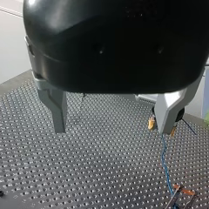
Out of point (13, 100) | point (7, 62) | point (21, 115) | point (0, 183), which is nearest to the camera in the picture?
point (0, 183)

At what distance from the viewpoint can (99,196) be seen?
57.1cm

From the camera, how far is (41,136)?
70.0cm

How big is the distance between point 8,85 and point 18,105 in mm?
128

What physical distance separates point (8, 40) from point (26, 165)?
4.277 feet

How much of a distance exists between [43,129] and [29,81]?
0.285 m

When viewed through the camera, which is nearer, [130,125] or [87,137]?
[87,137]

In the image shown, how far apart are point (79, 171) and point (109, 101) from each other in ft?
1.289

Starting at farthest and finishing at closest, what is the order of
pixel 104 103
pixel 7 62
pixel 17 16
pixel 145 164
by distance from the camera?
pixel 7 62 → pixel 17 16 → pixel 104 103 → pixel 145 164

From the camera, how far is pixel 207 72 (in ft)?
4.450

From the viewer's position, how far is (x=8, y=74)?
180.9 centimetres

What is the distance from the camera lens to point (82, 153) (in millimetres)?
681

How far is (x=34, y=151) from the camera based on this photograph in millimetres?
644

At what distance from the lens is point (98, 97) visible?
0.975 meters

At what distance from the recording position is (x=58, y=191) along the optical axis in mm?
553

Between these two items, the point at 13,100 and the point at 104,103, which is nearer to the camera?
the point at 13,100

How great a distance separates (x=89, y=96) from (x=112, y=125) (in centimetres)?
17.9

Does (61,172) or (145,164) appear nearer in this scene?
(61,172)

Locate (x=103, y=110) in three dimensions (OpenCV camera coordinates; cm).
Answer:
(-0.5, 1.9, 90.4)

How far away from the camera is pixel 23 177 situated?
0.564 meters

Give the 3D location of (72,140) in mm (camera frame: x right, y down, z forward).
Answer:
(-87, 99, 719)

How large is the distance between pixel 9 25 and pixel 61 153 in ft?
4.108

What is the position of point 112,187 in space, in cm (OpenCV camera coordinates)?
(1.9, 19.1, 60.3)
